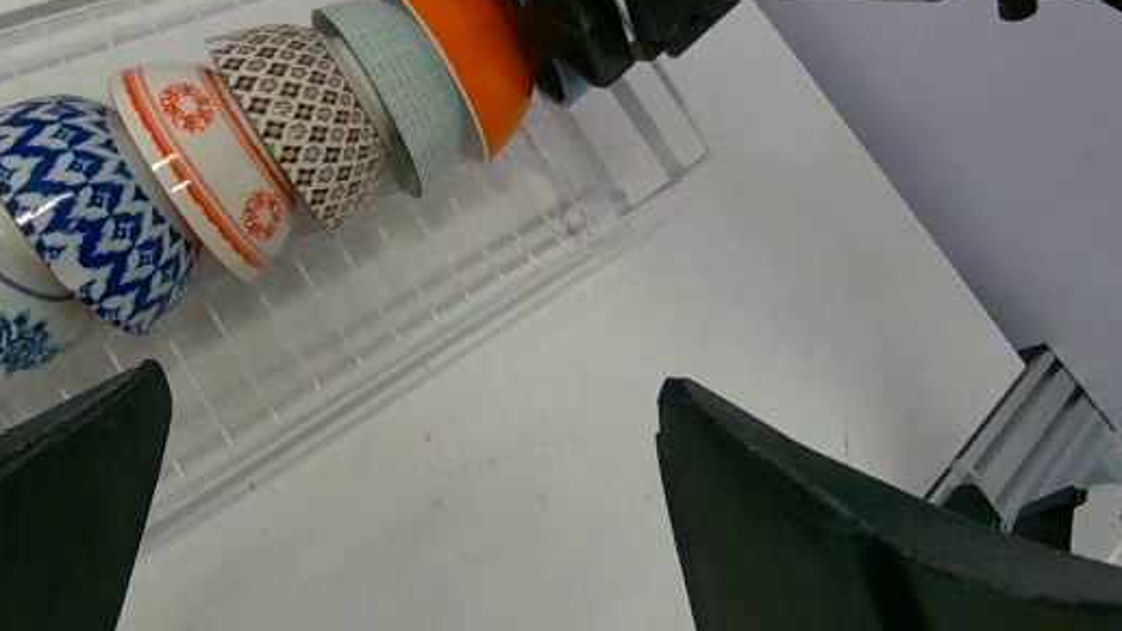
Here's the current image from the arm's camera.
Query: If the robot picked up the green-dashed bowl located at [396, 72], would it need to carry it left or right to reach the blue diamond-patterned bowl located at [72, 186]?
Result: Left
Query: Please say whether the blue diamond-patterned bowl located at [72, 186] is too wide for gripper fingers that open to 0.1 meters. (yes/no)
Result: No
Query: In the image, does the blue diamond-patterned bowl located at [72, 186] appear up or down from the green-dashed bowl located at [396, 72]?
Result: Down
